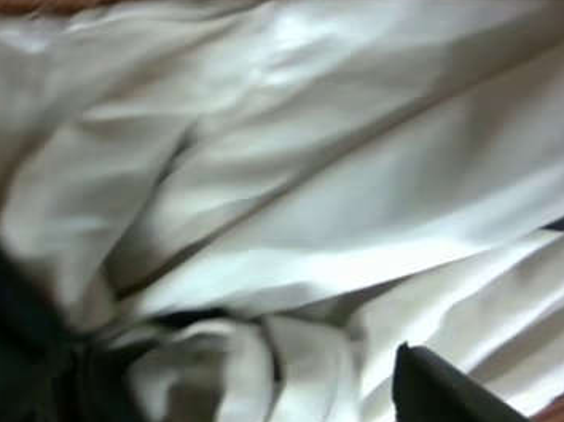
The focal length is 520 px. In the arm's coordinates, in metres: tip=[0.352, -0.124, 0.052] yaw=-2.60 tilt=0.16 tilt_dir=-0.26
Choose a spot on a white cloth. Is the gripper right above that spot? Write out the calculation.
White cloth: at (306, 155)
Going straight down, the gripper lands at: (261, 267)
Error right in the picture ≈ 0.011 m
Error up in the picture ≈ 0.027 m
Picture right, in the arm's axes = (cos(yaw), sin(yaw)) = (cos(-2.60), sin(-2.60)) = (-0.857, -0.516)
Picture up, in the arm's axes = (-sin(yaw), cos(yaw)) = (0.516, -0.857)
Move = error right × picture right + error up × picture up = 0.011 × (-0.857, -0.516) + 0.027 × (0.516, -0.857) = (0.005, -0.029) m
Target = tip + move = (0.352, -0.124) + (0.005, -0.029) = (0.357, -0.153) m
Length of the move = √(0.005² + (-0.029)²) = 0.029 m
Lined up (within 0.02 m)? 0.029 ≥ 0.02, so no
